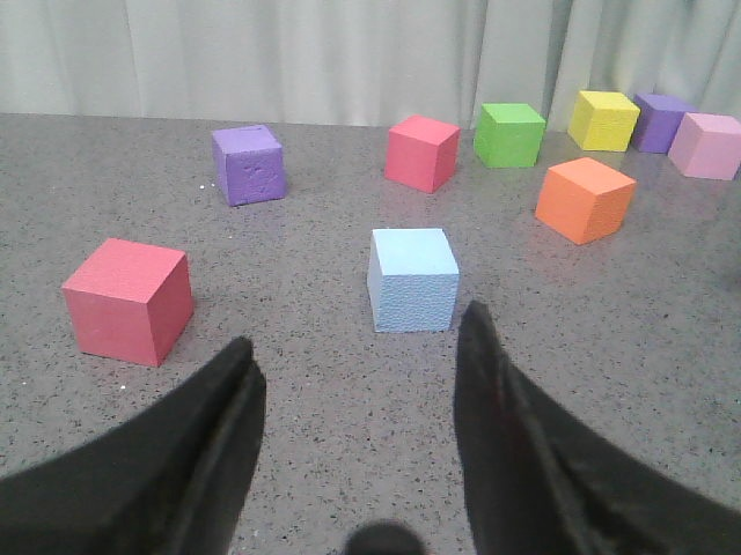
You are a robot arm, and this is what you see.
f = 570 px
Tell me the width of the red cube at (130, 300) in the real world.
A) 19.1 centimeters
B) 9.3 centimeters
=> B) 9.3 centimeters
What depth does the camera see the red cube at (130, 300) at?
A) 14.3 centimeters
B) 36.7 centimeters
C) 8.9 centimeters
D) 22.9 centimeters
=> B) 36.7 centimeters
